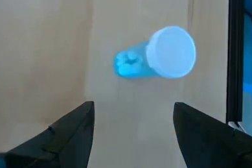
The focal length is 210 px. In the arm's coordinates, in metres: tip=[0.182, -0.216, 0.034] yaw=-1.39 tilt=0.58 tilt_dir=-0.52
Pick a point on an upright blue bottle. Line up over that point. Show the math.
Upright blue bottle: at (159, 58)
Where the gripper would land: (104, 106)
Offset right in the picture ≈ 0.009 m
Offset up in the picture ≈ 0.028 m
Picture right, in the arm's axes = (cos(yaw), sin(yaw)) = (cos(-1.39), sin(-1.39)) = (0.180, -0.984)
Picture up, in the arm's axes = (-sin(yaw), cos(yaw)) = (0.984, 0.180)
Move = offset right × picture right + offset up × picture up = 0.009 × (0.180, -0.984) + 0.028 × (0.984, 0.180) = (0.029, -0.004) m
New position = tip + move = (0.182, -0.216) + (0.029, -0.004) = (0.211, -0.220) m
Distance to move = √(0.029² + (-0.004)²) = 0.029 m
Already lined up (within 0.02 m)? 0.029 ≥ 0.02, so no
